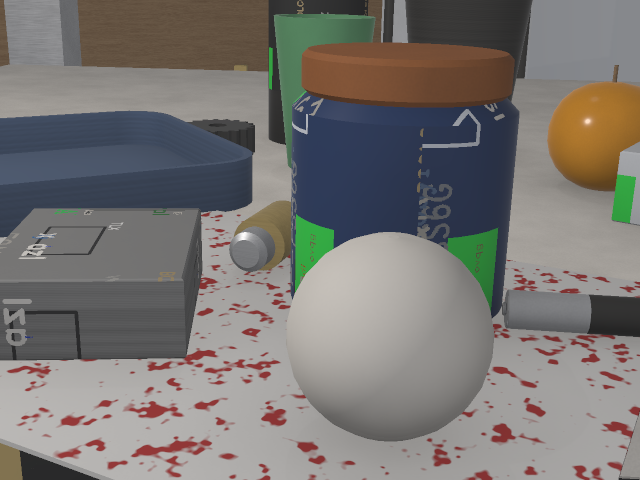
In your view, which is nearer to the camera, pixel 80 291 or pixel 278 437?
pixel 278 437

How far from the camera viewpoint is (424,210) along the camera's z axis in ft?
0.885

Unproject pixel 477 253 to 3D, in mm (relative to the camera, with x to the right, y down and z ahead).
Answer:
(54, 5, 282)

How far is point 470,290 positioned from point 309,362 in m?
0.045

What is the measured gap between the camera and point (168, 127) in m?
0.588

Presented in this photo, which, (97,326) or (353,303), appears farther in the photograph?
(97,326)

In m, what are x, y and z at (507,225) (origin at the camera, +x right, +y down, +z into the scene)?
(0.067, -0.005, 0.297)

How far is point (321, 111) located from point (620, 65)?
3.171 metres

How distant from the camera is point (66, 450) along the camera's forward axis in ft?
0.730

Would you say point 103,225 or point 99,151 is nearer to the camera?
point 103,225

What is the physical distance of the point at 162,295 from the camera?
269 mm

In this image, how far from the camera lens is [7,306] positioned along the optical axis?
26.6 centimetres

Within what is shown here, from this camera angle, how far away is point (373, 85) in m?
0.263

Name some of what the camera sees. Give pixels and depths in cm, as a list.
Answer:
- box (100, 284): 26.6 cm
- ball (390, 336): 20.1 cm

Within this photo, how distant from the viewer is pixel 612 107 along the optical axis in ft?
1.572

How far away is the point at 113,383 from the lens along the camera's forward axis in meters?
0.259

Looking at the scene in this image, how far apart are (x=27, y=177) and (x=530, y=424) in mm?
371

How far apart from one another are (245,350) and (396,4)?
220.7cm
